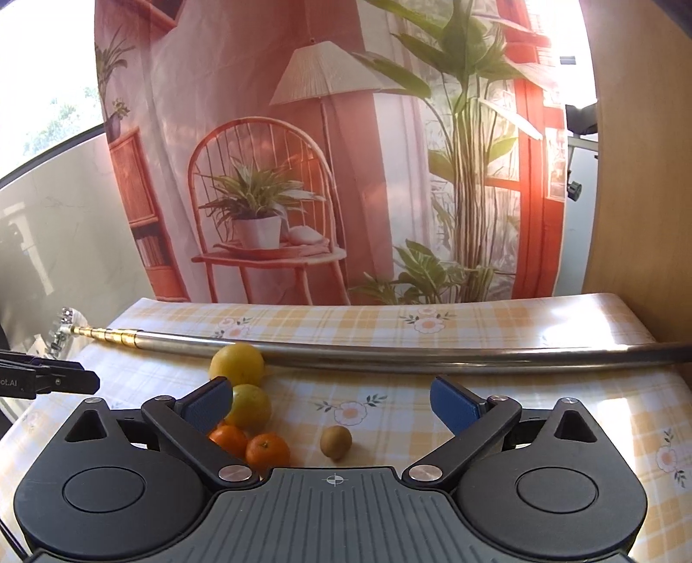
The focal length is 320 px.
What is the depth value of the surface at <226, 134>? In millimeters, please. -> It's roughly 660 mm from the lens.
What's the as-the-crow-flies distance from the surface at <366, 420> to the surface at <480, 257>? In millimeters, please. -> 492 mm or so.
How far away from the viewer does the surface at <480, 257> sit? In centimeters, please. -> It's 63.1 cm away.
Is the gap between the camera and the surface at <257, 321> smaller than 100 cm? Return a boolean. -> True
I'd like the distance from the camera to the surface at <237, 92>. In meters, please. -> Looks like 0.595 m.
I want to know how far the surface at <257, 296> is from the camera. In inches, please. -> The depth is 35.1 in.
